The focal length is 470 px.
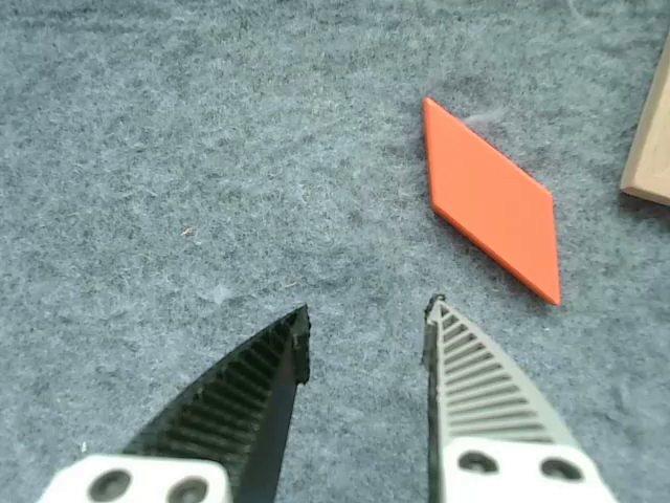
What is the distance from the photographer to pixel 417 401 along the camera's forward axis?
0.151 meters

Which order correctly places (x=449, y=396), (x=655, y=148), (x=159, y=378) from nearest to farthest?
1. (x=449, y=396)
2. (x=655, y=148)
3. (x=159, y=378)

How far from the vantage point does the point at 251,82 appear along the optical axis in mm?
163

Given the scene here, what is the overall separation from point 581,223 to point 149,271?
14.4 centimetres

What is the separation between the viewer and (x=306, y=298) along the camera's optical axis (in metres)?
0.157

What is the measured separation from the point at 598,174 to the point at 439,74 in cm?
6.0

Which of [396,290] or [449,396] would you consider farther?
[396,290]

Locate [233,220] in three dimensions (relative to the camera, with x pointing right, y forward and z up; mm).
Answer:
(-34, 161, 11)

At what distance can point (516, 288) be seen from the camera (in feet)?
0.495

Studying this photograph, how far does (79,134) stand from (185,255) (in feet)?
0.196

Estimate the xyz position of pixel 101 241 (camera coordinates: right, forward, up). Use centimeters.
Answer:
(-8.3, 16.8, 0.4)

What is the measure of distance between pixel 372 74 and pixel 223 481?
0.132 metres

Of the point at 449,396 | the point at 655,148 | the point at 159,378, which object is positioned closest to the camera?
the point at 449,396

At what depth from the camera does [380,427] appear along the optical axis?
0.153m

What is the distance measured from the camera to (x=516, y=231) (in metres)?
0.143

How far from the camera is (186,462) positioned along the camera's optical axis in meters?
0.074

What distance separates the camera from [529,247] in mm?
143

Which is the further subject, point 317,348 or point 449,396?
point 317,348

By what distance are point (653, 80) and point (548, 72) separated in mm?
32

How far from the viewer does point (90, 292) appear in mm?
168

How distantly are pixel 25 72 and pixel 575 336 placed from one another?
0.696ft

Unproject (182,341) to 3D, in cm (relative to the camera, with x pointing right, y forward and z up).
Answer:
(-5.2, 16.3, -3.0)

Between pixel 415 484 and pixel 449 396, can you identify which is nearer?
pixel 449 396
